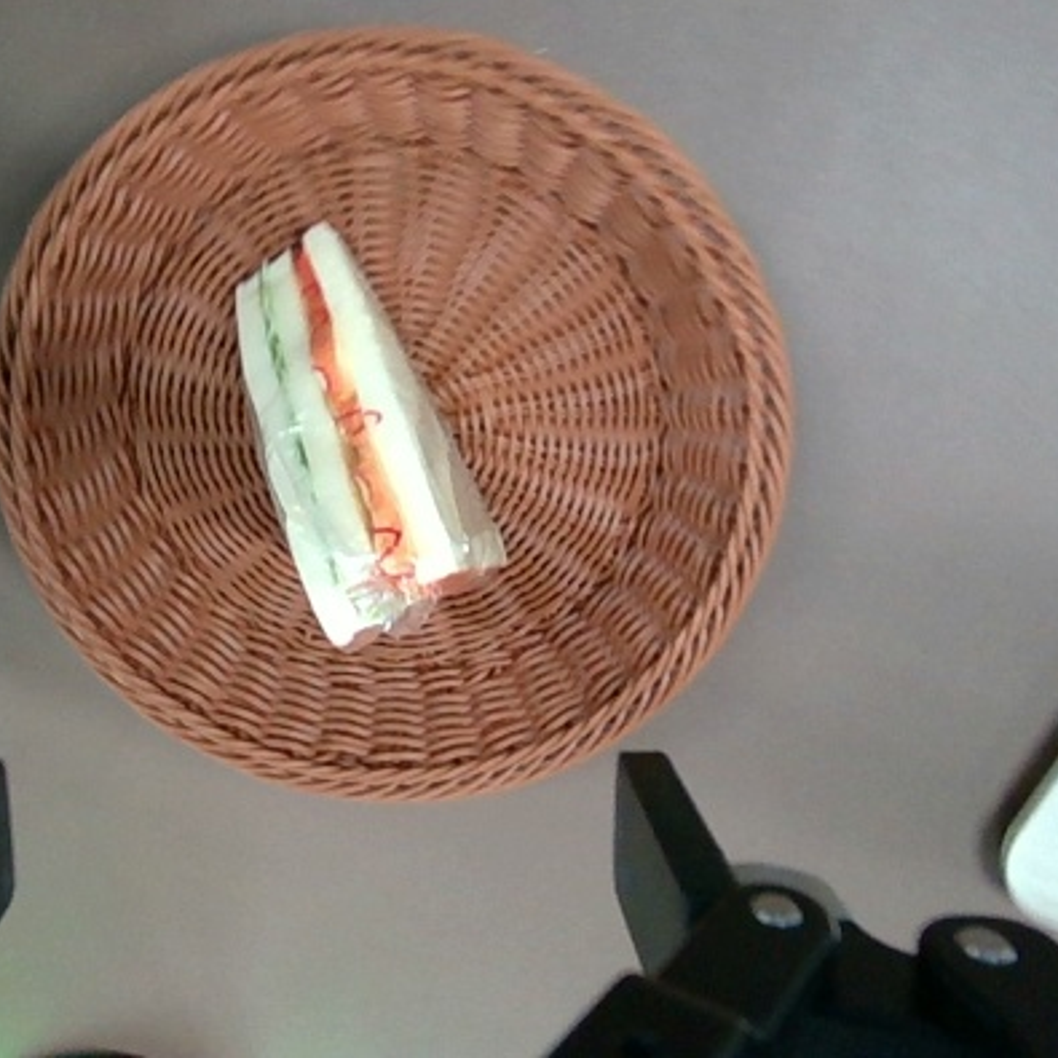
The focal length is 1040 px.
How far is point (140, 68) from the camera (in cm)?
39.9
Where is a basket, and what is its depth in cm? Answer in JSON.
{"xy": [566, 282], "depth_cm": 39.7}
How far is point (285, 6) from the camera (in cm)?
39.0
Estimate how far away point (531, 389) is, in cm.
40.3
